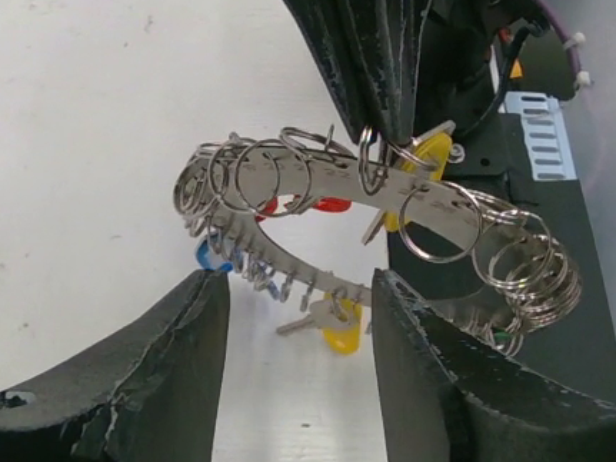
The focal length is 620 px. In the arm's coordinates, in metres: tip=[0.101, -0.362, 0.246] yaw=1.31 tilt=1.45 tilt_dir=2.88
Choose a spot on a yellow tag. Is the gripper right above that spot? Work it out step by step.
Yellow tag: at (339, 338)
Spot straight below the gripper: (292, 460)
Error right in the image ≈ 0.025 m
Error up in the image ≈ 0.062 m
Image right, in the arm's axes = (cos(yaw), sin(yaw)) = (cos(1.31), sin(1.31)) = (0.258, 0.966)
Image up, in the arm's axes = (-sin(yaw), cos(yaw)) = (-0.966, 0.258)
Move = error right * image right + error up * image up = 0.025 * (0.258, 0.966) + 0.062 * (-0.966, 0.258) = (-0.053, 0.040) m
New position = tip + move = (0.101, -0.362) + (-0.053, 0.040) = (0.048, -0.322) m
Distance to move = sqrt((-0.053)^2 + 0.040^2) = 0.066 m
Lined up (within 0.02 m)? 0.066 >= 0.02, so no
